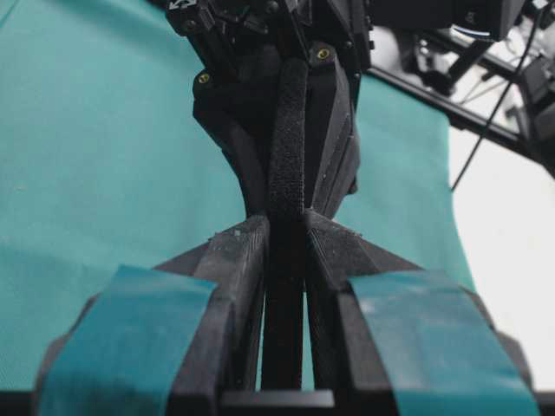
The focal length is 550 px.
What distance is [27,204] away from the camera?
14.05 inches

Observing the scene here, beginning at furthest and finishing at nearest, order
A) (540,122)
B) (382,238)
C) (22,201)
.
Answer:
(540,122), (382,238), (22,201)

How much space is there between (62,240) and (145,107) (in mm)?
145

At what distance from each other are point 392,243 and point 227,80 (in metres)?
0.301

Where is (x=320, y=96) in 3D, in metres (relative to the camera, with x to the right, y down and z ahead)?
(0.018, -0.038, 0.194)

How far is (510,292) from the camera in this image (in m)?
0.520

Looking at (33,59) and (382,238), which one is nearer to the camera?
(33,59)

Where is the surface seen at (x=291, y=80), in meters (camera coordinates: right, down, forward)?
(0.007, -0.040, 0.176)

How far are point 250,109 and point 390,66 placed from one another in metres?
0.507

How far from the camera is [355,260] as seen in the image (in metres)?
0.097

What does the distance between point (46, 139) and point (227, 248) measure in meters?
0.327

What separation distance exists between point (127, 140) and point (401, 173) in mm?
270

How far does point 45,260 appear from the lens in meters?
0.341

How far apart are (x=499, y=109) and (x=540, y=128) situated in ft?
0.181

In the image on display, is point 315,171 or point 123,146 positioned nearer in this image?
point 315,171

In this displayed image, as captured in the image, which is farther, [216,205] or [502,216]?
[502,216]

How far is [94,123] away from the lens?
41.9 centimetres

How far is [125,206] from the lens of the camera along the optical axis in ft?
1.273

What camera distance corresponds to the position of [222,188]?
43.5 cm

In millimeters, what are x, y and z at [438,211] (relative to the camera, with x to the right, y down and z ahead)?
(166, 7, 538)

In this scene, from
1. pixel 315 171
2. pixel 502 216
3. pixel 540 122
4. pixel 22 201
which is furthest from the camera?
pixel 540 122

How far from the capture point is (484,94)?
709 mm

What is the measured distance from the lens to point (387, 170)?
0.540 metres
